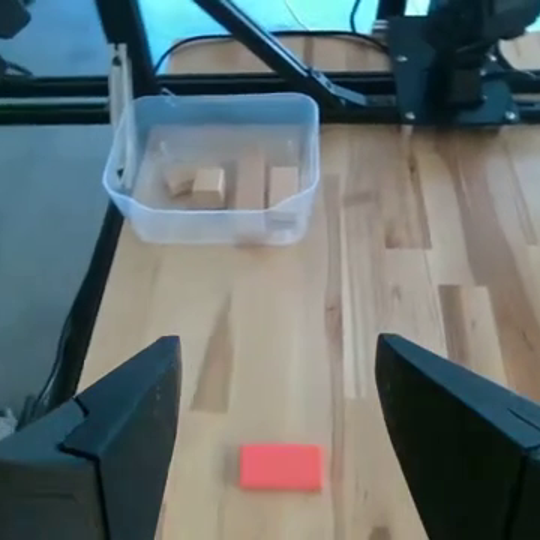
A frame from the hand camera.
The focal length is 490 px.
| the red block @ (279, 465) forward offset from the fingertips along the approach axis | 19.0 cm |
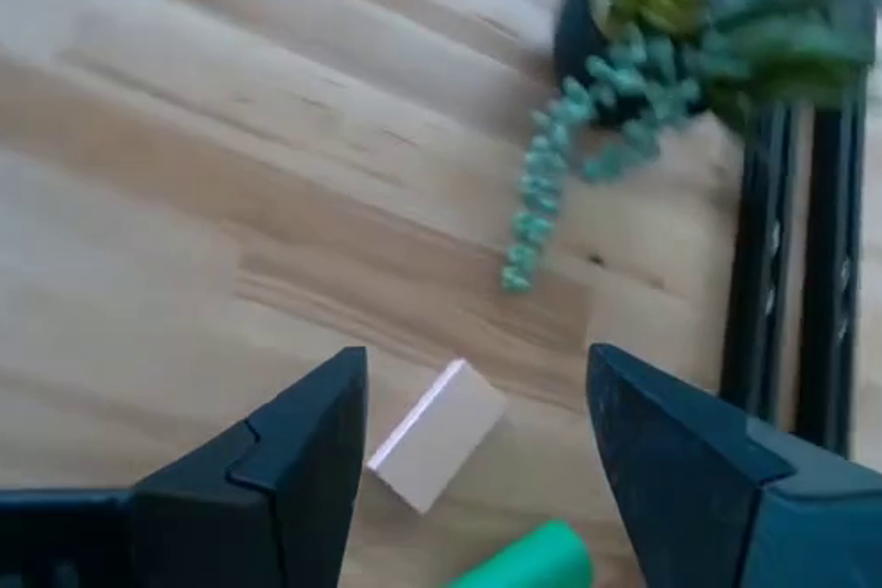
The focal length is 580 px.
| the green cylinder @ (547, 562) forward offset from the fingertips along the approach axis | 8.6 cm |
